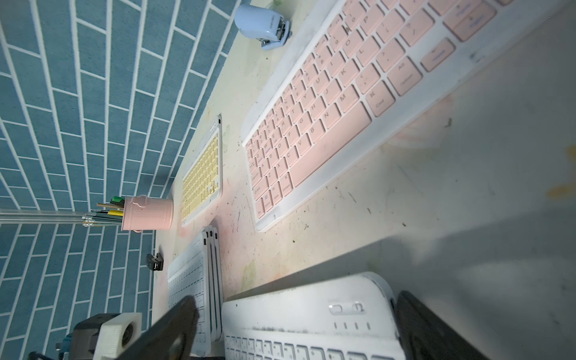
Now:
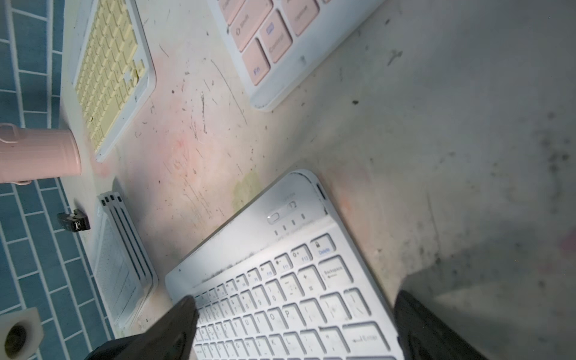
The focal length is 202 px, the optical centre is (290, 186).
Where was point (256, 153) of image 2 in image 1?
[256, 252]
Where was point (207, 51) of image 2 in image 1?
[245, 191]
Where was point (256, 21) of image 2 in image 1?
[263, 190]
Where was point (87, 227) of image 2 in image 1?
[161, 268]
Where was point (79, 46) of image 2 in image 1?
[192, 161]
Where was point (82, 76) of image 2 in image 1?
[188, 176]
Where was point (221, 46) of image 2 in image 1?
[250, 191]
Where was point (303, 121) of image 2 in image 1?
[276, 242]
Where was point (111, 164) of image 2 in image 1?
[188, 230]
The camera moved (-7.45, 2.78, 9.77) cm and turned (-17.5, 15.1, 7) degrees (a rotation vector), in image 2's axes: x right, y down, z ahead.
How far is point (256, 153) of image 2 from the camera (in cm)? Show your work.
Match in image 1: (256, 252)
Lens distortion: small
With the camera's turn undone = (256, 252) rotated by (17.5, -15.1, -7) degrees = (206, 197)
Shift in x = 206 - 256 = -50 px
Pixels from centre = 206 - 290 = -84 px
Depth = (focal length * move right - pixels from centre * move ahead) / shift = (202 * (-7.45) - (-84) * 9.77) / (-50) = (-1504.9 - (-820.68)) / (-50) = -684.22 / (-50) = 13.7 cm
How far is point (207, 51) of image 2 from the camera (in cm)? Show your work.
Match in image 1: (245, 191)
Lens distortion: small, but non-square pixels can throw off triangulation
Depth by eye ≈ 14.2 cm
